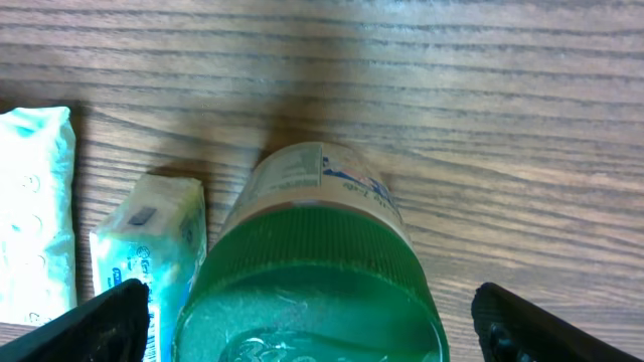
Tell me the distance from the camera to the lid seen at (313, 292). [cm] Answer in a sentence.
The lid seen at (313, 292) appears at a camera distance of 6.8 centimetres.
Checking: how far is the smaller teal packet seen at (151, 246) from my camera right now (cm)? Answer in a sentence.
The estimated depth of the smaller teal packet seen at (151, 246) from the camera is 10.6 centimetres.
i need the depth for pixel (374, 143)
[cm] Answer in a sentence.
Relative to the camera, pixel (374, 143) sits at a depth of 14.2 centimetres.
